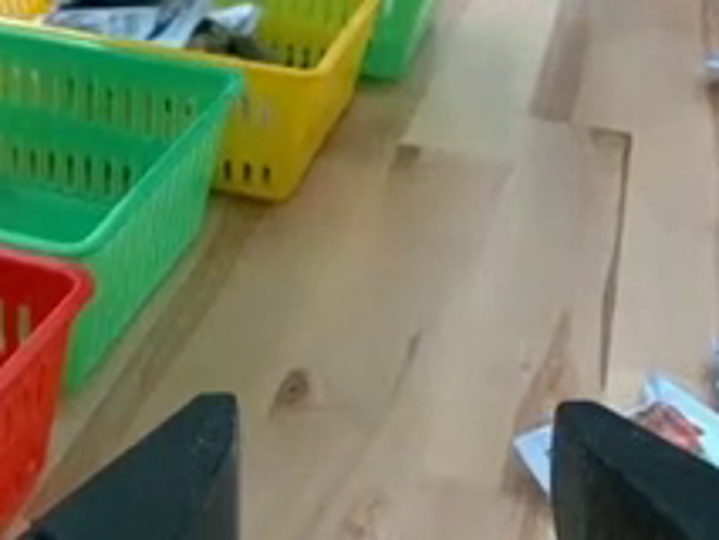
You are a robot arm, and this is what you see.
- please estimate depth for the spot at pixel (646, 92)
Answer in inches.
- About 20.4 in.
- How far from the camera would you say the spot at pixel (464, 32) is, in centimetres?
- About 55.9 cm.
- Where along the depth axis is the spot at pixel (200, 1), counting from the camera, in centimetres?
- About 44.1 cm.
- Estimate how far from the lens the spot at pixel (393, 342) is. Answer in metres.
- About 0.347 m.
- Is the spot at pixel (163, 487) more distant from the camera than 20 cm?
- No.
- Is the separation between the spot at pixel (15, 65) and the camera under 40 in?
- Yes.
